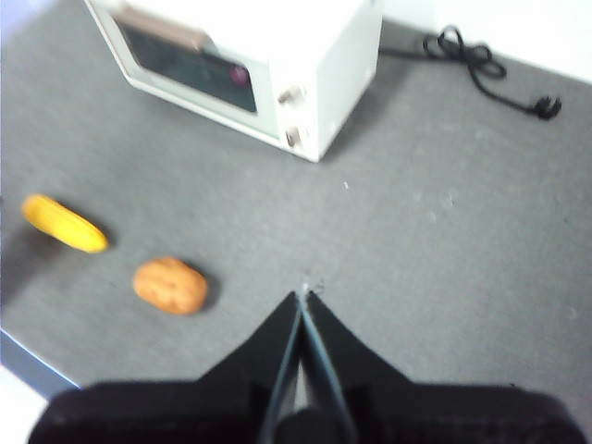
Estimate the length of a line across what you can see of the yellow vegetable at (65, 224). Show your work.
Real span ≈ 4.0 cm
Edges: (57, 238), (73, 212)
Span in pixels = √((73 − 57)² + (238 − 212)²) = 31 px
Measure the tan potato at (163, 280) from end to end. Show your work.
Real span ≈ 9.1 cm
Edges: (139, 267), (203, 303)
Span in pixels = √((203 − 139)² + (303 − 267)²) = 73 px
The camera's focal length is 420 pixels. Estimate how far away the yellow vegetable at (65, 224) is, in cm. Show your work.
Depth = focal length × real span ÷ span in pixels = 420 × 4.0 ÷ 31 = 54.2 cm
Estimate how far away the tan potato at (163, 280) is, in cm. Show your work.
Depth = focal length × real span ÷ span in pixels = 420 × 9.1 ÷ 73 = 52.4 cm
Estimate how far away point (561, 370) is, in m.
0.487
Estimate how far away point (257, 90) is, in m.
0.549
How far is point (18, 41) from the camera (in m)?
0.801
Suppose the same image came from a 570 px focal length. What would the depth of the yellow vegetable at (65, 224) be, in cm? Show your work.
Depth = focal length × real span ÷ span in pixels = 570 × 4.0 ÷ 31 = 73.5 cm
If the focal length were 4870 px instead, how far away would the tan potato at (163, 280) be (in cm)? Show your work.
Depth = focal length × real span ÷ span in pixels = 4870 × 9.1 ÷ 73 = 607.1 cm
